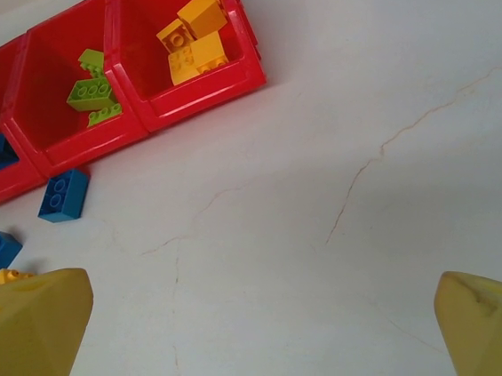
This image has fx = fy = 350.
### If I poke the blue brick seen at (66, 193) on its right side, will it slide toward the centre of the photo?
no

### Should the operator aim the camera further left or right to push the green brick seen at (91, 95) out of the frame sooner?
right

